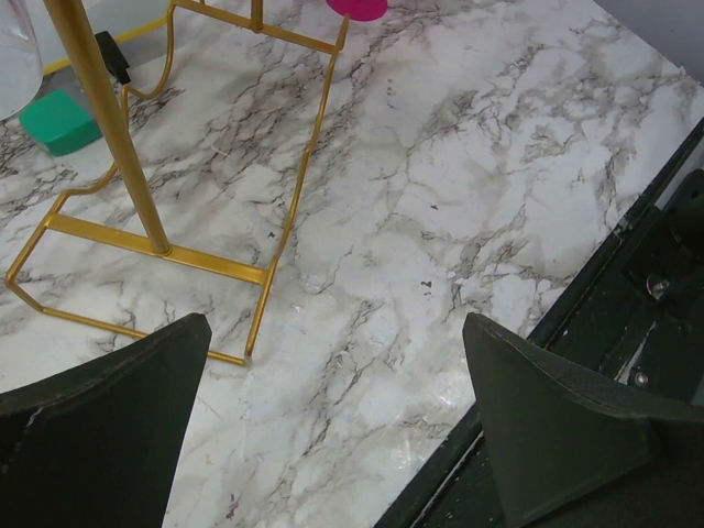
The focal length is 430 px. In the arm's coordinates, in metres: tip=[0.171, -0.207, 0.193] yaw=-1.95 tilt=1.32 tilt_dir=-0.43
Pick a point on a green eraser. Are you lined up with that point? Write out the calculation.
Green eraser: at (55, 120)
Spot straight below the gripper: (297, 401)
Gap right in the picture ≈ -0.204 m
Gap up in the picture ≈ 0.205 m
Picture right, in the arm's axes = (cos(yaw), sin(yaw)) = (cos(-1.95), sin(-1.95)) = (-0.370, -0.929)
Picture up, in the arm's axes = (-sin(yaw), cos(yaw)) = (0.929, -0.370)
Move = gap right × picture right + gap up × picture up = -0.204 × (-0.370, -0.929) + 0.205 × (0.929, -0.370) = (0.266, 0.114) m
Target = tip + move = (0.171, -0.207) + (0.266, 0.114) = (0.437, -0.093) m
Distance to move = √(0.266² + 0.114²) = 0.289 m
Lined up (within 0.02 m)? 0.289 ≥ 0.02, so no
